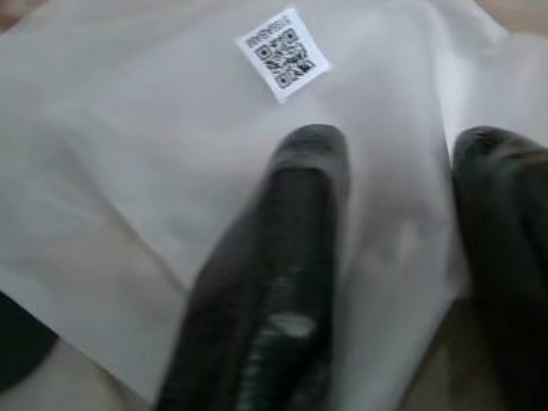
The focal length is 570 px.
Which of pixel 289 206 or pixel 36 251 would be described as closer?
pixel 289 206

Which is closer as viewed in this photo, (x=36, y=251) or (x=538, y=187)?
(x=538, y=187)

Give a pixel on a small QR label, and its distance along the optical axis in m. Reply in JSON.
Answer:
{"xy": [283, 52], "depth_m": 0.133}

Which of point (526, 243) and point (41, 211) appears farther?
point (41, 211)

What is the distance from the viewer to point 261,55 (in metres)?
0.133

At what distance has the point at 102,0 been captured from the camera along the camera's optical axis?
0.182m

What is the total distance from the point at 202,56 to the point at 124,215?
4.6 centimetres

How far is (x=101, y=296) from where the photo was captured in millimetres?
109

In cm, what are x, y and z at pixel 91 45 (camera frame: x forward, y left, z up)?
(16.0, 5.2, 4.6)

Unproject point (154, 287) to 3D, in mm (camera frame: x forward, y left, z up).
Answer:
(108, 22, -15)

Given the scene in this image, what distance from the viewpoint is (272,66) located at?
129mm

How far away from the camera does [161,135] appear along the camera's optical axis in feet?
0.392

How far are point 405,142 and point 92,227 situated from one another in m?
0.065

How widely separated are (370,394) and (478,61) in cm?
8.6

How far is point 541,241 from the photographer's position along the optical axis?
0.061 metres

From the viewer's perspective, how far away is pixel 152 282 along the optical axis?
4.26 inches

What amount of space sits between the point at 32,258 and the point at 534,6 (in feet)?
0.415

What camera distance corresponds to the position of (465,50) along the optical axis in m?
0.129
